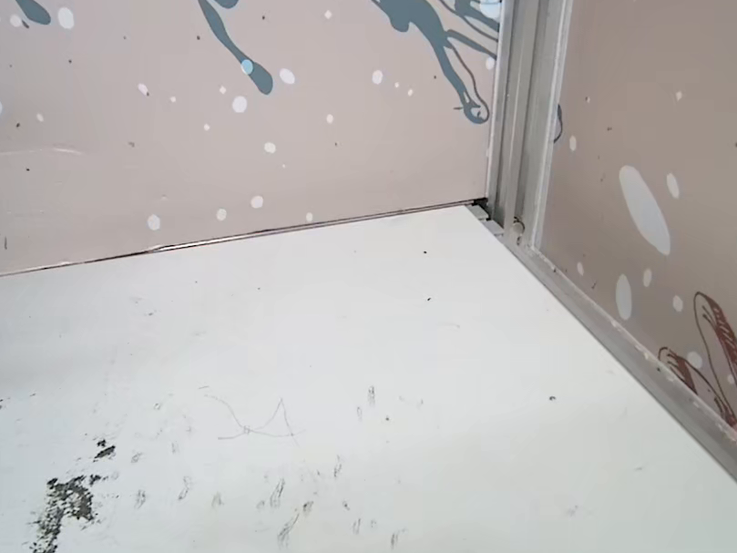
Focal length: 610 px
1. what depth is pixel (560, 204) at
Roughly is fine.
About 50cm.
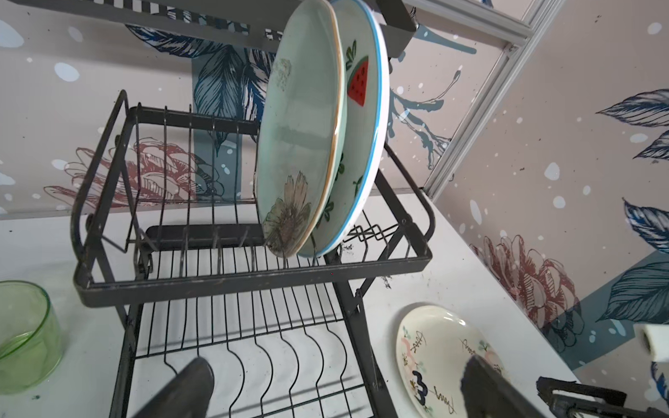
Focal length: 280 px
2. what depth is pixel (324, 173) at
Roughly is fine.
About 18cm.
